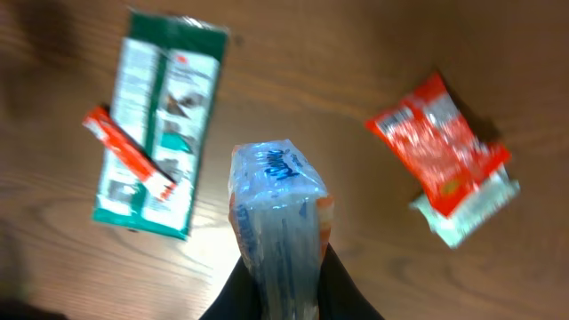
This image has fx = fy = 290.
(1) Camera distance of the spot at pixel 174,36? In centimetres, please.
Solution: About 39.2 centimetres
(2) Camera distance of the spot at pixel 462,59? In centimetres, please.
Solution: About 38.7 centimetres
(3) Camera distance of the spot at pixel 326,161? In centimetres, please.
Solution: About 40.8 centimetres
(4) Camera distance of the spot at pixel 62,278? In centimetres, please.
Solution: About 43.9 centimetres
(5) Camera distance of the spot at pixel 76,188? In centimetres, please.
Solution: About 42.4 centimetres
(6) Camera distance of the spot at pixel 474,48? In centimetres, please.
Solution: About 38.5 centimetres
